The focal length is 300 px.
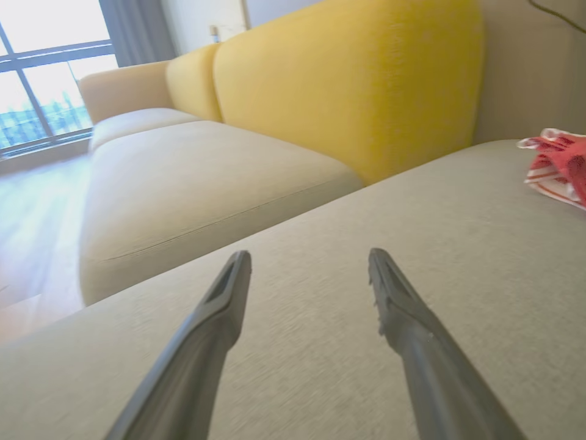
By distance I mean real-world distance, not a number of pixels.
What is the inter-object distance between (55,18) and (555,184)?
3.919 meters

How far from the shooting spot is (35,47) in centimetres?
271.4

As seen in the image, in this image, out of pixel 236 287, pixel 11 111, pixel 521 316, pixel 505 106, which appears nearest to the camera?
pixel 236 287

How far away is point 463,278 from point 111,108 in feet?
8.759

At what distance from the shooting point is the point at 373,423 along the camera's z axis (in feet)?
0.524

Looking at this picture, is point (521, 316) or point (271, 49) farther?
point (271, 49)

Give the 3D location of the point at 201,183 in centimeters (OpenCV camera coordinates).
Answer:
(-18.2, -7.3, 60.4)

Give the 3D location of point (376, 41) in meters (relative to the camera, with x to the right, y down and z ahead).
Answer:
(0.161, -0.344, 0.553)

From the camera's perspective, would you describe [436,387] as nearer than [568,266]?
Yes

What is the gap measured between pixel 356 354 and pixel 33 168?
344.0 cm

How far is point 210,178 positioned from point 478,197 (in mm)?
483

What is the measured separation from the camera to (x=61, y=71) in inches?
112.56

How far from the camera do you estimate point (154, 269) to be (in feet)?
1.583

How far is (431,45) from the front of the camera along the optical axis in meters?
0.553

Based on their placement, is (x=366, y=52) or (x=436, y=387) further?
(x=366, y=52)

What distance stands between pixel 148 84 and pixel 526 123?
2.400m

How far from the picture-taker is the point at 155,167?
0.759 metres

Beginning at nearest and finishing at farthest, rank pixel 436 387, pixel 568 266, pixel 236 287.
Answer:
1. pixel 436 387
2. pixel 236 287
3. pixel 568 266

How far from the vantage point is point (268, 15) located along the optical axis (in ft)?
4.642

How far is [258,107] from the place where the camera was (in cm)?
107.9

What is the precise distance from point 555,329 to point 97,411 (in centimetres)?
30.5

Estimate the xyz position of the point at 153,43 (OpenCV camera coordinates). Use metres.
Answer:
(-1.404, -1.773, 2.965)

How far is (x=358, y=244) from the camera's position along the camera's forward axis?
0.985 ft
